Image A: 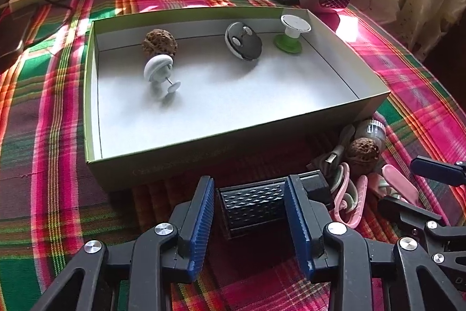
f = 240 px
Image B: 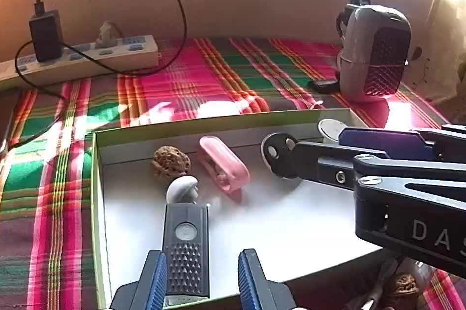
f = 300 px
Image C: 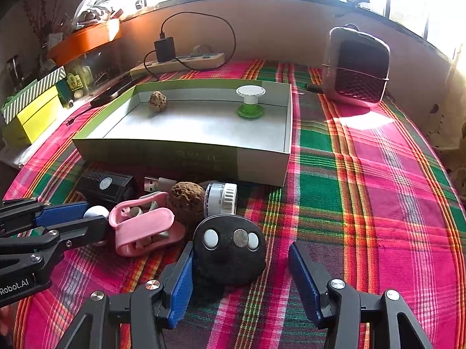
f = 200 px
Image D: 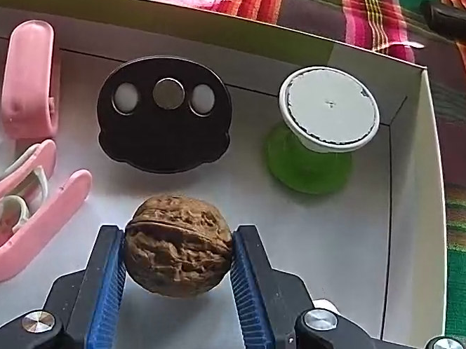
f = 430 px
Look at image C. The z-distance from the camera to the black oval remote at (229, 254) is eleven centimetres.
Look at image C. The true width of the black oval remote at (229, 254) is four centimetres.
